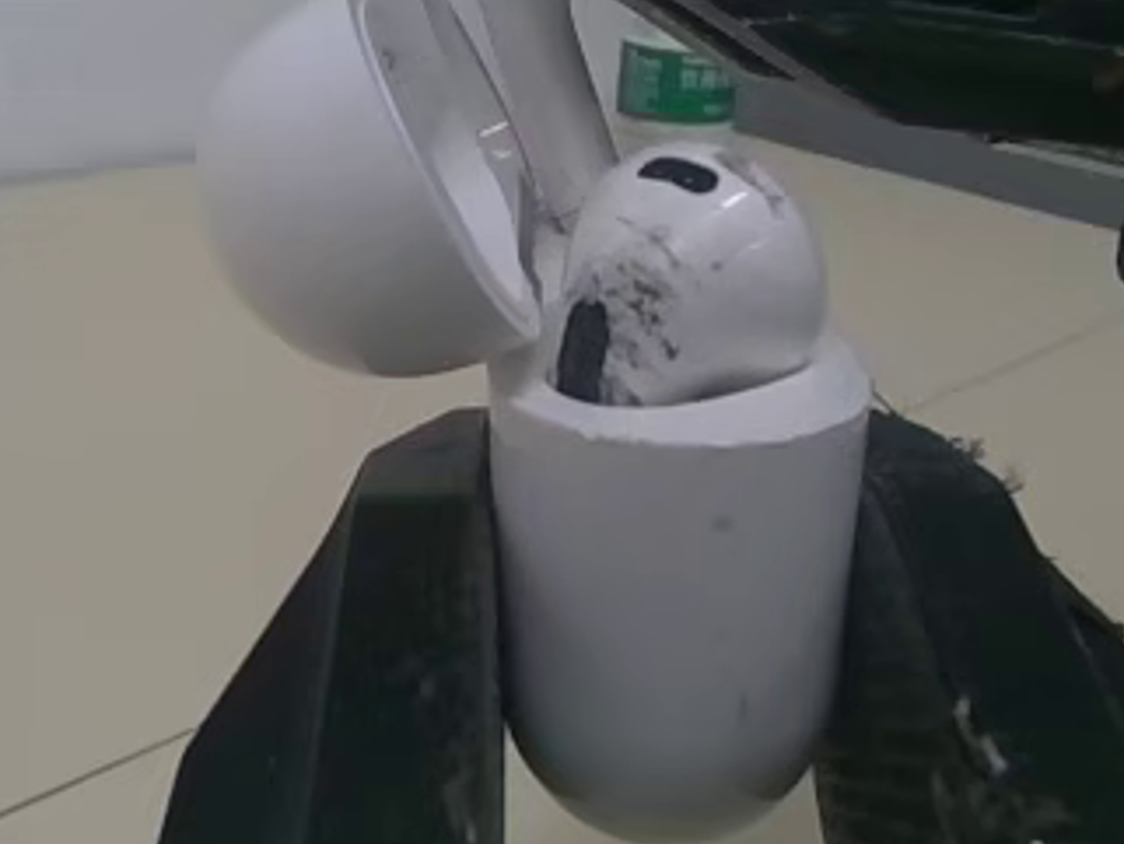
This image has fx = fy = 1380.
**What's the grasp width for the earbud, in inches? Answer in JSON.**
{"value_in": 0.5}

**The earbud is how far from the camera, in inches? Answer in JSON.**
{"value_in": 2.7}

